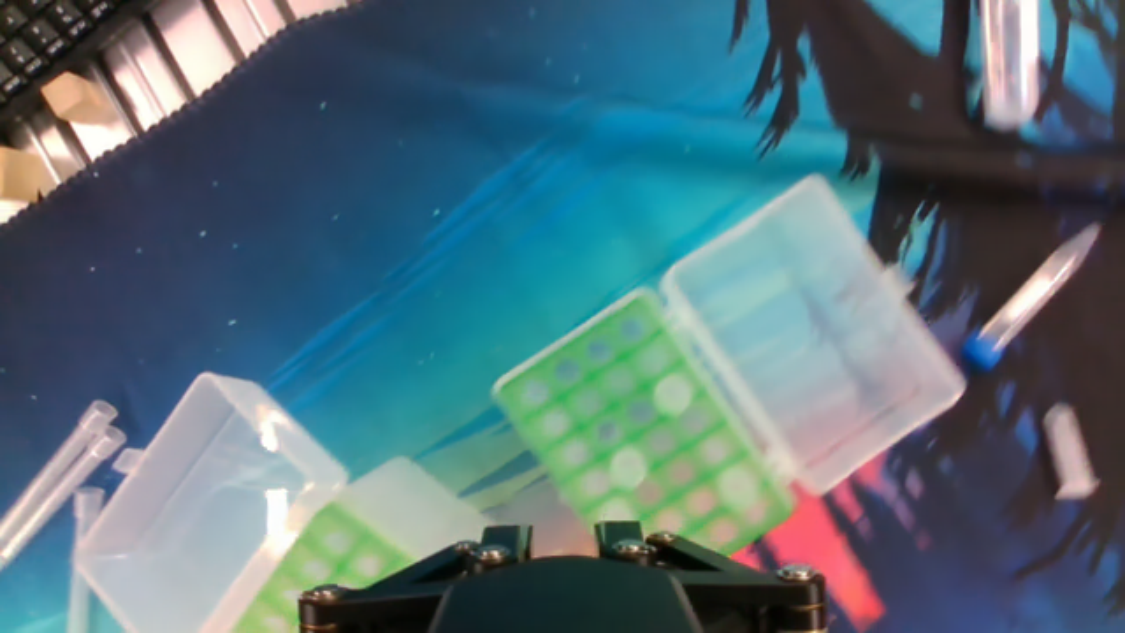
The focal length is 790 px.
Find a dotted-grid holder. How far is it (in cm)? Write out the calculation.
Pixel: (630, 429)
Edge pixels: (566, 500), (719, 398)
Apparent span = sqrt((719 - 566)^2 + (500 - 398)^2) = 184 px
Real span: about 8.5 cm
Depth = focal length * real span / apparent span = 790 * 8.5 / 184 = 36.5 cm
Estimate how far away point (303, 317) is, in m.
0.502
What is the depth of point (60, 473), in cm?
51.2
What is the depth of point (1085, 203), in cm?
47.1
